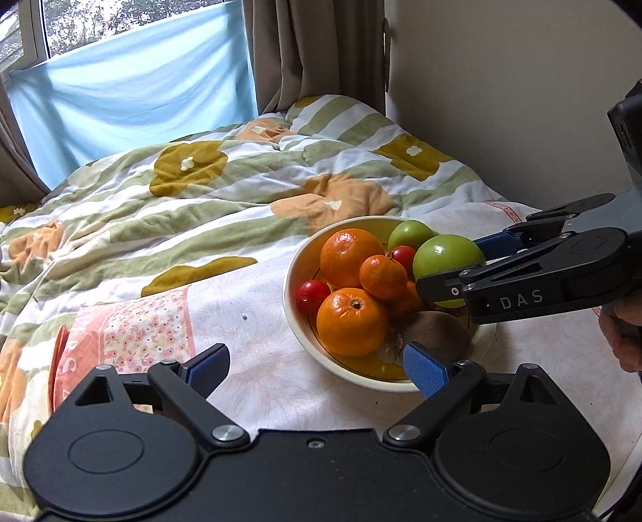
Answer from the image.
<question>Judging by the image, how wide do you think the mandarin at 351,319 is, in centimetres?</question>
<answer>5.6 cm</answer>
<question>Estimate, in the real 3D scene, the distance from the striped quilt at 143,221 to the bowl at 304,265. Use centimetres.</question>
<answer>57.4 cm</answer>
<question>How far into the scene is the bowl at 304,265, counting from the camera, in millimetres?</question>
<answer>289 mm</answer>
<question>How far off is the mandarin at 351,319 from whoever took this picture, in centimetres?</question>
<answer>22.1 cm</answer>
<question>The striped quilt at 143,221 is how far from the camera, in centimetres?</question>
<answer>65.5 cm</answer>
